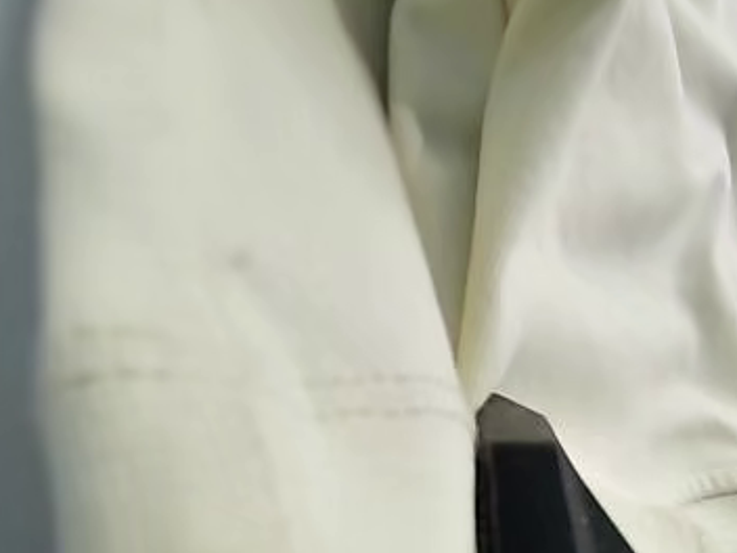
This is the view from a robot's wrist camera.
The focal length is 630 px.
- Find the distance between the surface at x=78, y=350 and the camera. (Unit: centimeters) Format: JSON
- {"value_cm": 7.2}
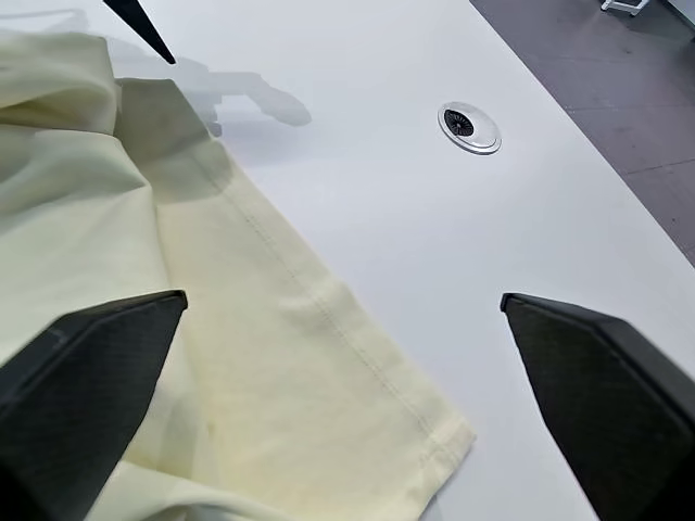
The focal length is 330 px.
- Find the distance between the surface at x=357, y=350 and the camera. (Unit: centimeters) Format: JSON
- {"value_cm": 17.5}
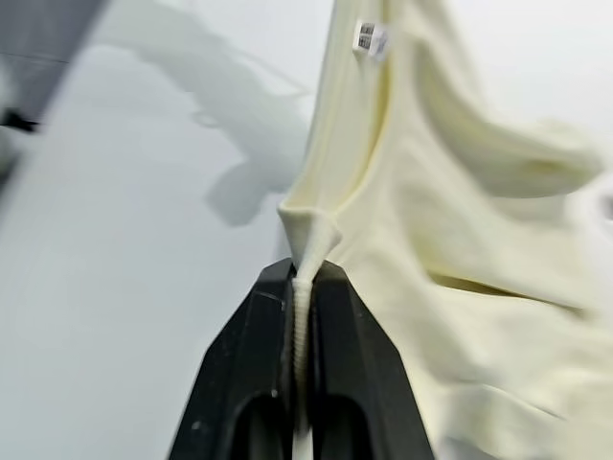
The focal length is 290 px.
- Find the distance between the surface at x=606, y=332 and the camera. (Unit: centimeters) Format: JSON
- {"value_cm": 21.4}
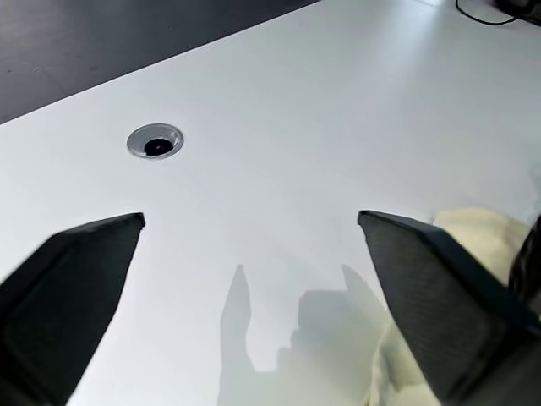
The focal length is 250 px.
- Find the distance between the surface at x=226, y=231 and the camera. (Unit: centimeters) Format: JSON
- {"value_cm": 23.9}
